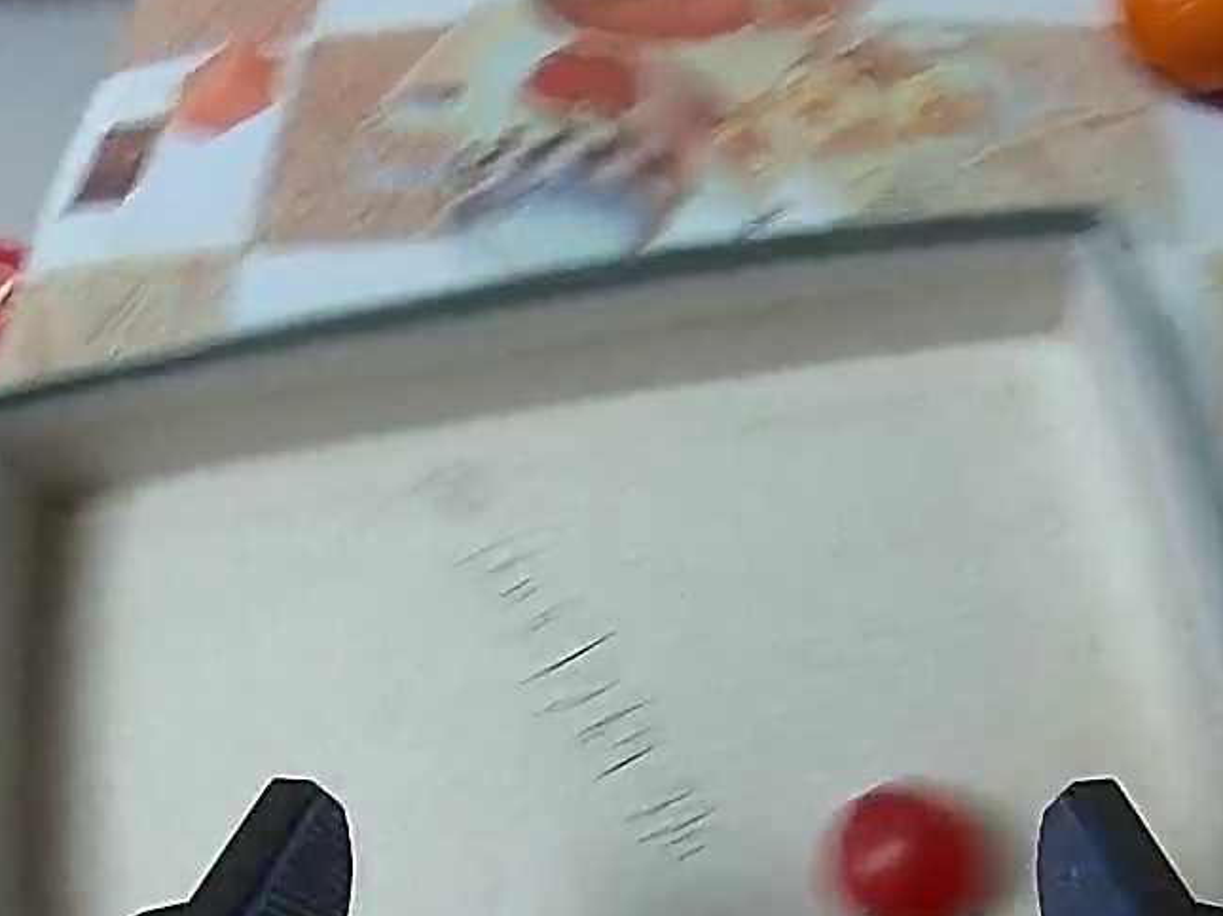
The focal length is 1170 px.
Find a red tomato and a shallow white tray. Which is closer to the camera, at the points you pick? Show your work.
Red tomato: pixel (907, 858), depth ≈ 15.6 cm
Shallow white tray: pixel (492, 329), depth ≈ 19.2 cm
Depths: 15.6 < 19.2
Closer to the camera: red tomato
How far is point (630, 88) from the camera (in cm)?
24.5
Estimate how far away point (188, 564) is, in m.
0.20
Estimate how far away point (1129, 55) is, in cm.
24.2
